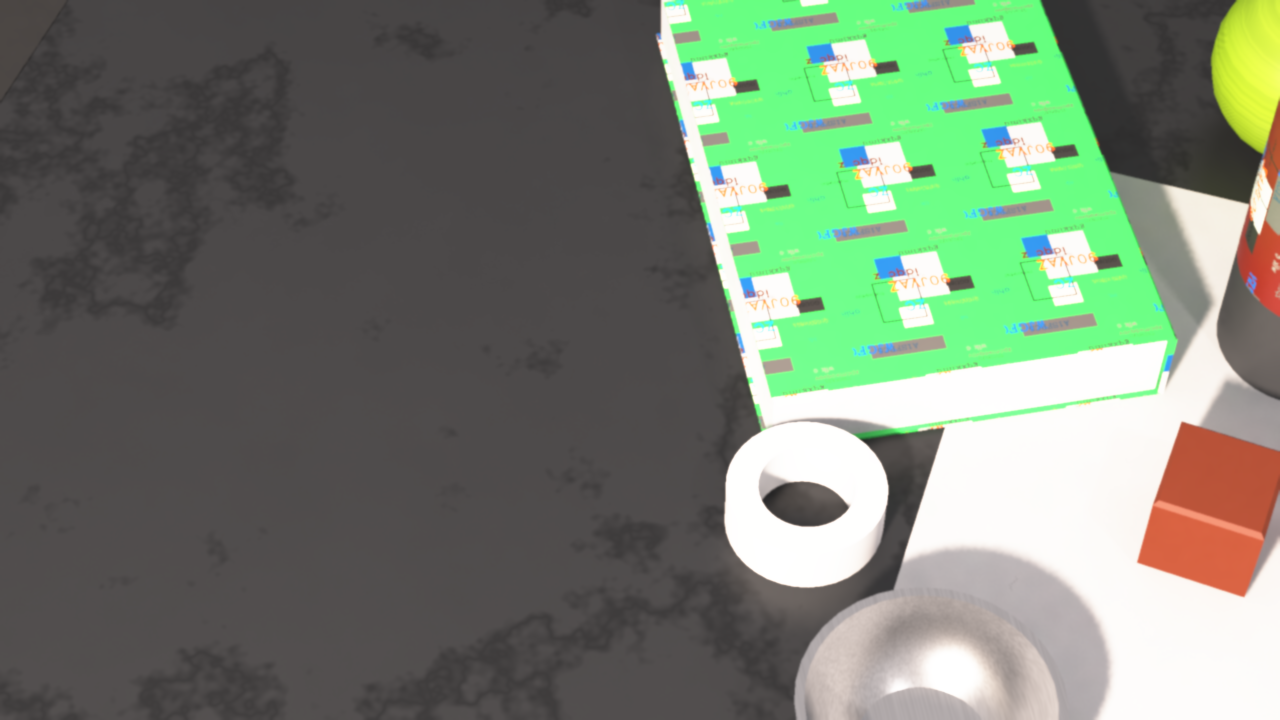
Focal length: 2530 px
the roll of tape grip opening:
5 cm.
the block range from camera:
79 cm.
depth of the roll of tape:
81 cm.
